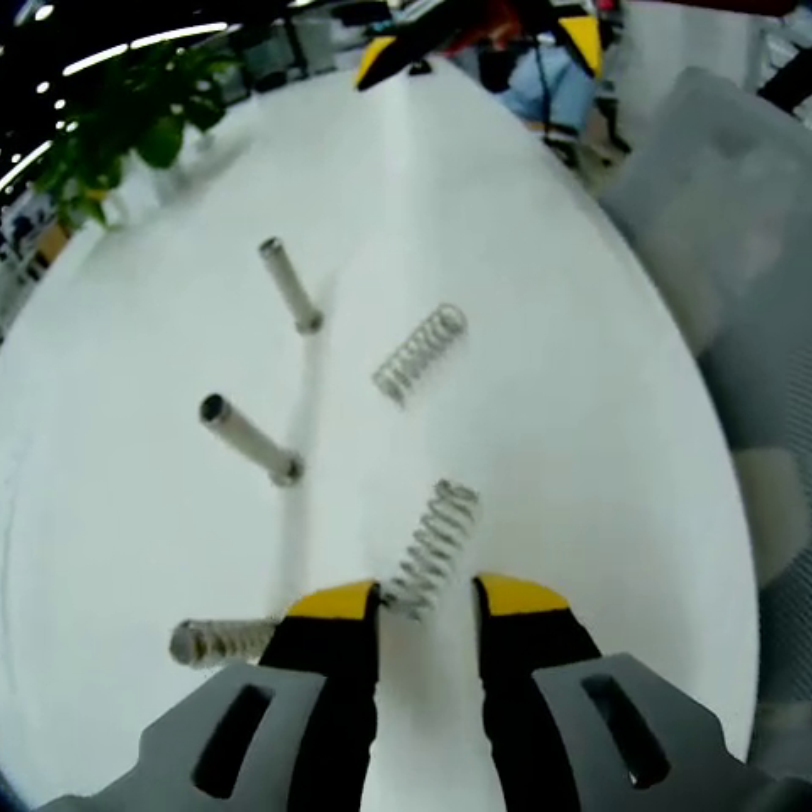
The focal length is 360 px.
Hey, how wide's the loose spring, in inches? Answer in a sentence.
I'd say 0.8 inches.
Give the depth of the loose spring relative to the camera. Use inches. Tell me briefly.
Approximately 5.1 inches.
